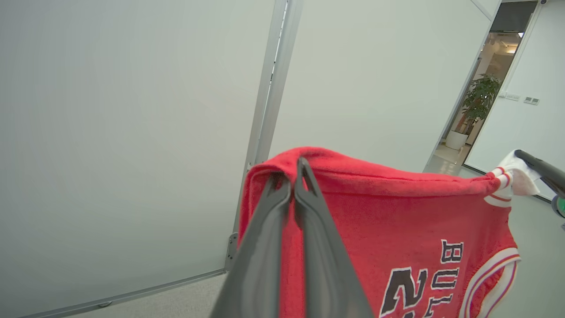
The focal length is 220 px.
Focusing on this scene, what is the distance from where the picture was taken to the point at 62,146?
413 millimetres

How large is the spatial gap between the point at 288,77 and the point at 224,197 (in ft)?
1.304

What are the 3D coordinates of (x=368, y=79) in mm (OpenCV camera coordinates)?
(294, -249, 734)

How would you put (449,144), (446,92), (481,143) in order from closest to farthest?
(446,92), (481,143), (449,144)

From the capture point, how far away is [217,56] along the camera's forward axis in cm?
49.5

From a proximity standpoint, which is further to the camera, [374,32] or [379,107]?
[379,107]

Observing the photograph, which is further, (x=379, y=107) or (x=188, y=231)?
(x=379, y=107)

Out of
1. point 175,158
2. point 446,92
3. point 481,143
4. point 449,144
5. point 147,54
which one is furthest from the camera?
point 449,144

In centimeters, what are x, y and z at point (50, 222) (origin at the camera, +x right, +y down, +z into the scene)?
(-50.9, 15.4, 45.0)

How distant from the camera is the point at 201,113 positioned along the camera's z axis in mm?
526

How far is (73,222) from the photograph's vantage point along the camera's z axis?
473 millimetres

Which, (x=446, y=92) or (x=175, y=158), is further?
(x=446, y=92)

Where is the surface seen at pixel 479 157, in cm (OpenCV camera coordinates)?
(292.6, 6.3, 311.9)

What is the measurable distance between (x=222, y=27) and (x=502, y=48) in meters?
4.585

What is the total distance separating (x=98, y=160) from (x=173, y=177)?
0.523 ft

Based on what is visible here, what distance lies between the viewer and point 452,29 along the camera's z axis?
0.812m

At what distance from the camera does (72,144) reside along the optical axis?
420 millimetres

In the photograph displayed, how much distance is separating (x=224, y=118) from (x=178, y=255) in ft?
1.455

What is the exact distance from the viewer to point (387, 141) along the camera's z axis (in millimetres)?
921

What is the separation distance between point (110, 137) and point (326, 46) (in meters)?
0.585

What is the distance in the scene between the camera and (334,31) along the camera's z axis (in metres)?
0.605

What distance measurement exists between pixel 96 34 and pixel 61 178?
300mm

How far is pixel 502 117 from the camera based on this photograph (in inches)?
113.95
